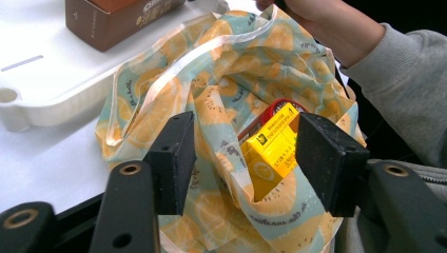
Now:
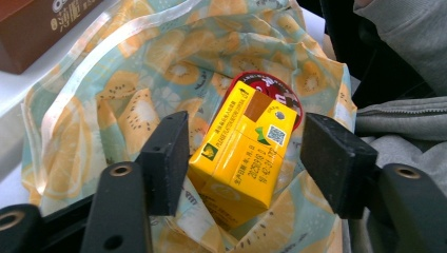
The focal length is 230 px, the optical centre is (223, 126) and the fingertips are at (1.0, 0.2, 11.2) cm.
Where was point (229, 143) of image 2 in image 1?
[275, 139]
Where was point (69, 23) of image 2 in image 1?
[147, 22]
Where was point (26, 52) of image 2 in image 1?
[114, 37]
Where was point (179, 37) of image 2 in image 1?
[234, 56]
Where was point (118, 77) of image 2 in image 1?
[202, 72]
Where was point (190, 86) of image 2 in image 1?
[228, 98]
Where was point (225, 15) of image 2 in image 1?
[274, 48]
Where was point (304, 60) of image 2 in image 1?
[329, 99]
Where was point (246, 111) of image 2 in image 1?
[290, 123]
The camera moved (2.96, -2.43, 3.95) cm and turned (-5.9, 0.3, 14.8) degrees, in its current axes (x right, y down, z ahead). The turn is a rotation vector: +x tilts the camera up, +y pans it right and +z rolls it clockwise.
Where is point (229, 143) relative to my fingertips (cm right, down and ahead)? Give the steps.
Match in image 1: (275, 139)
Lens distortion: small
With the camera's turn undone = (275, 139) rotated by (5.9, -0.3, -14.8) degrees = (272, 102)
Shift in x = 272 - 229 = 43 px
Pixels from centre = 272 - 223 = 49 px
Depth = (focal length × move right - pixels from centre × move ahead) / shift = (230 × 2.96 - 49 × 3.95) / 43 = (680.8 - 193.55) / 43 = 487.25 / 43 = 11.3 cm
Right of the camera = (x - centre x) × depth / focal length = (229 - 223) × 11.3 / 230 = 0.3 cm
Down from the camera = (y - centre y) × depth / focal length = (143 - 126) × 11.3 / 230 = 0.8 cm
From the fingertips = (right, down, depth) - fingertips = (0.3, 0.8, 11.3) - (1.0, 0.2, 11.2) = (-0.7, 0.6, 0.1) cm
Between the fingers? yes
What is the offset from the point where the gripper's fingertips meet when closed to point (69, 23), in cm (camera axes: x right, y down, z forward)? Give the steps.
Match in image 1: (147, 22)
Lens distortion: small
With the camera's turn undone = (147, 22) rotated by (5.9, -0.3, -14.8) degrees = (113, 17)
Shift in x = 113 - 69 = 44 px
Pixels from centre = 113 - 223 = -110 px
Depth = (focal length × move right - pixels from centre × move ahead) / shift = (230 × 2.96 - (-110) × 3.95) / 44 = (680.8 - (-434.5)) / 44 = 1115.3 / 44 = 25.3 cm
Right of the camera ≈ -17.3 cm
Down from the camera ≈ -11.5 cm
From the fingertips = (right, down, depth) - fingertips = (-17.3, -11.5, 25.3) - (1.0, 0.2, 11.2) = (-18.3, -11.7, 14.1) cm
Between the fingers? no
